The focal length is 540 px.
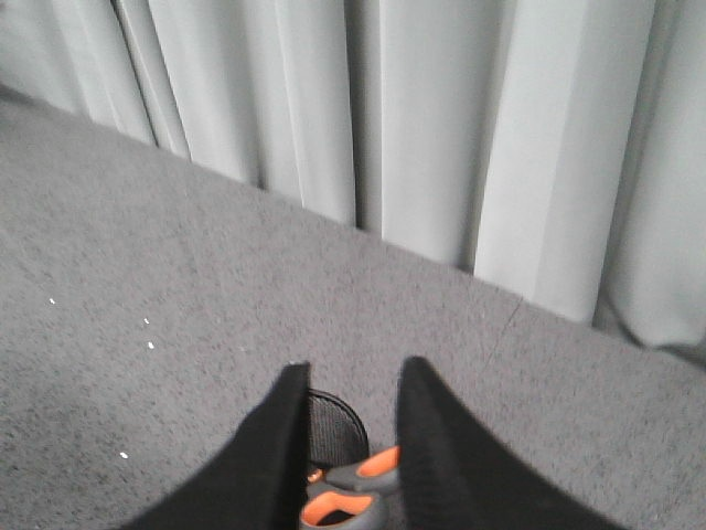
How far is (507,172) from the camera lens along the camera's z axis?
0.507m

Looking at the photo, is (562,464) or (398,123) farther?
(398,123)

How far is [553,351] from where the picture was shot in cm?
50.8

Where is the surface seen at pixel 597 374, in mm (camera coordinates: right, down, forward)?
(215, 109, 489)

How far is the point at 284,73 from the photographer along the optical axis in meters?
0.568

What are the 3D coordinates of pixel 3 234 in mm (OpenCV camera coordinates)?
(-417, -22, 643)

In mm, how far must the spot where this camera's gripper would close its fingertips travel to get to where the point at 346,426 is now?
255

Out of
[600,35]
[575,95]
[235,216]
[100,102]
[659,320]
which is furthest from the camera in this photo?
[100,102]

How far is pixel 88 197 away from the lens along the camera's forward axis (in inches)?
27.46

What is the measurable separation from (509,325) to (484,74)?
239 millimetres

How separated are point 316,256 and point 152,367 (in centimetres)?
20.6

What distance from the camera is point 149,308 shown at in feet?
1.816

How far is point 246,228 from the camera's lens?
0.650 m

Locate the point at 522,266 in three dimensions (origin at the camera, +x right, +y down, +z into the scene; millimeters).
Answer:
(169, 13, 555)

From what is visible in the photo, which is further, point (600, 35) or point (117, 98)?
point (117, 98)

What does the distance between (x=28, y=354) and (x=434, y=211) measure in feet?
1.388

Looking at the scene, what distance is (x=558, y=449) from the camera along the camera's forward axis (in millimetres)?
436

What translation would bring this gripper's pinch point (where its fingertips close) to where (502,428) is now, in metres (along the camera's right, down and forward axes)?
(0.120, 0.114, 0.334)

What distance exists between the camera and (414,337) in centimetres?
52.4

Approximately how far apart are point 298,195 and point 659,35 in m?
0.422

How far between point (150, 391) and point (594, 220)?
423 millimetres

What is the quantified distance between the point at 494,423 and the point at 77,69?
0.727 metres

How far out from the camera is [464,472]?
0.071 meters

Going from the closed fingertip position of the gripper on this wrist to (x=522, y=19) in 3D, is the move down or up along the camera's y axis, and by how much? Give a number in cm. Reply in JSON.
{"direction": "up", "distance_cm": 21.4}

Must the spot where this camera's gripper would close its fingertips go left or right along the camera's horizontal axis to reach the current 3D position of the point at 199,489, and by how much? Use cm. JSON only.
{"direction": "left", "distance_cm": 2.1}

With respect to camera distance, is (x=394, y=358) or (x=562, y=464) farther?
(x=394, y=358)

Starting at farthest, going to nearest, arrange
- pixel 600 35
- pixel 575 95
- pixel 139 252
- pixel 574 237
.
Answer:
pixel 139 252
pixel 574 237
pixel 575 95
pixel 600 35
